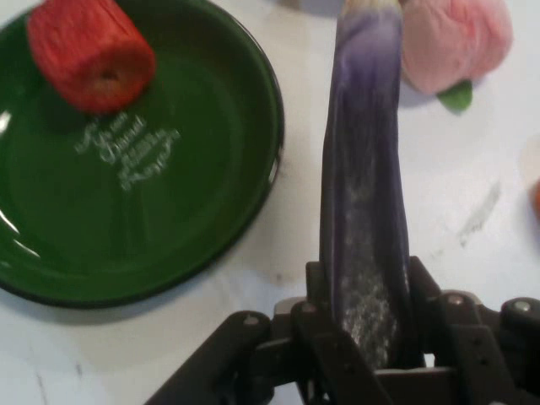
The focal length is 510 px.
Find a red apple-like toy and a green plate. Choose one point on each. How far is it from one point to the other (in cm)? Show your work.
Red apple-like toy: at (91, 52), depth ≈ 30.8 cm
Green plate: at (212, 219), depth ≈ 33.1 cm
Gap across the image ≈ 12.2 cm
Depth gap = 33.1 − 30.8 = 2.3 cm
Distance = √(gap across the image² + depth gap²) = √(12.2² + 2.3²) = 12.4 cm
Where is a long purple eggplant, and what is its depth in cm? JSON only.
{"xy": [364, 168], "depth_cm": 17.6}
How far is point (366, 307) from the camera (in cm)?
16.3
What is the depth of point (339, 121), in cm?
18.1
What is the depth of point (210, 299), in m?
0.321
